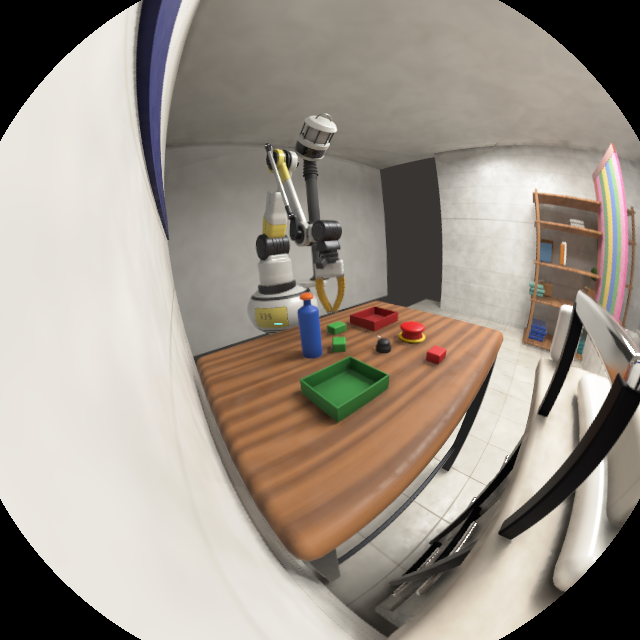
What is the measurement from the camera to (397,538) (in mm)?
579

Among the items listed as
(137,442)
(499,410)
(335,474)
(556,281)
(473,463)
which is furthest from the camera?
(556,281)

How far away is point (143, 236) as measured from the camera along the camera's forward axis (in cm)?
19.3

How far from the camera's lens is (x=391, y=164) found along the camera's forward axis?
10.728 ft

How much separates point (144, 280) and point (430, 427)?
45.3cm

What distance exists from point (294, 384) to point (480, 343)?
559 mm

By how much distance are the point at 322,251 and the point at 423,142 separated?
316.5 centimetres

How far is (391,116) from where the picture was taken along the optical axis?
1638mm

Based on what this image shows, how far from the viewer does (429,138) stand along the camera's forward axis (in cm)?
203.6

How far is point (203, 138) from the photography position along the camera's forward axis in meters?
1.71

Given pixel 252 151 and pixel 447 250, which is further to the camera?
pixel 447 250

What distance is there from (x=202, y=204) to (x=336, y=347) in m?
2.51

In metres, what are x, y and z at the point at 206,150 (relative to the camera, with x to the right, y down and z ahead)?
(-1.385, -2.068, 1.883)

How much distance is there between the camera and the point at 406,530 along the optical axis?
1.992 feet

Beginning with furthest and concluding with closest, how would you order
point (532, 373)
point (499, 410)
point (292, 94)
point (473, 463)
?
point (532, 373)
point (292, 94)
point (499, 410)
point (473, 463)

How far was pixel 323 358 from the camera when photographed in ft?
1.92

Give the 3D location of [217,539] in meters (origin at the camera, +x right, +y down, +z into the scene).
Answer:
(-0.056, 0.120, 0.068)

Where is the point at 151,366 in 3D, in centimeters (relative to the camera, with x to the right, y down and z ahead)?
(-12.4, 3.4, 12.7)

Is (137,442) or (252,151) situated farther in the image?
(252,151)

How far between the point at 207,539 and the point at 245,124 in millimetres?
2869

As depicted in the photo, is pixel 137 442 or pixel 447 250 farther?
pixel 447 250

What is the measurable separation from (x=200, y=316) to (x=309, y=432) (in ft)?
8.29

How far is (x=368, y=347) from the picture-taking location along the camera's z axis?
2.034 feet
